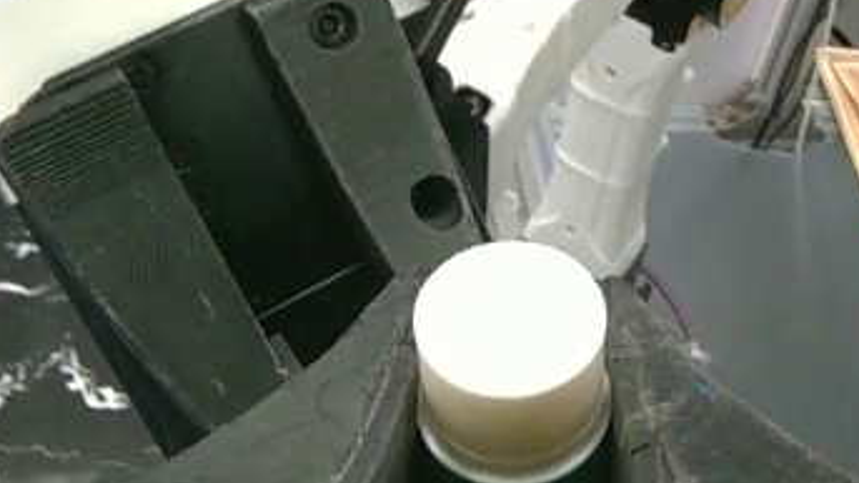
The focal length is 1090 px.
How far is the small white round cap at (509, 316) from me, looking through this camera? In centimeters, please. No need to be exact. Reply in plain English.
The camera is 10 cm from the small white round cap at (509, 316).

